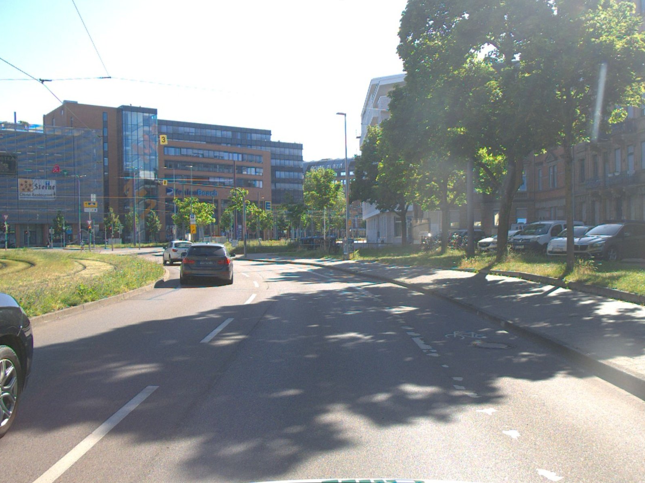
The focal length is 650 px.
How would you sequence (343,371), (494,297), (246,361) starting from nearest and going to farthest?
(343,371)
(246,361)
(494,297)

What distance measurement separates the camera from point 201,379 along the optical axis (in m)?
7.00

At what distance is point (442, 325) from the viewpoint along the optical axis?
11500 millimetres

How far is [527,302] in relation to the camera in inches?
535

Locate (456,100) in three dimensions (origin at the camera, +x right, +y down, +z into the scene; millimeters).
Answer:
(3709, -3730, 17901)

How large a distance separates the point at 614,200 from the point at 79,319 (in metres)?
46.6

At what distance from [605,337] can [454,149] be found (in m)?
15.7

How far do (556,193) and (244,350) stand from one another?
58076 mm

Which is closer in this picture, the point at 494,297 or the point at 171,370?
the point at 171,370

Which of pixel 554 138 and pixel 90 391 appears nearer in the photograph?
pixel 90 391

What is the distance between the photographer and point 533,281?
59.8ft

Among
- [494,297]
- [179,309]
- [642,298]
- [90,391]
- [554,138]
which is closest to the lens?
[90,391]

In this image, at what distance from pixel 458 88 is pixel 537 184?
172 feet

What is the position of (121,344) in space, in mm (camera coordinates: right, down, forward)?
(-2876, 1410, 9417)

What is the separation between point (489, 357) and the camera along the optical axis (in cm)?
845

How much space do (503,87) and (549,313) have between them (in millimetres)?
7925

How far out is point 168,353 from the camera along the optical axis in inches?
340

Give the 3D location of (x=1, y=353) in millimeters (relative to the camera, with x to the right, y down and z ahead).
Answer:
(-2482, 828, 5106)

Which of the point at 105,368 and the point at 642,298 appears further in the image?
the point at 642,298

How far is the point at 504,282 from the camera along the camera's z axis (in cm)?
1854

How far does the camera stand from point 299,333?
34.4 ft

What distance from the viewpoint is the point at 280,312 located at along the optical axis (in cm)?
1358

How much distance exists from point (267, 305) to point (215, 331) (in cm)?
431
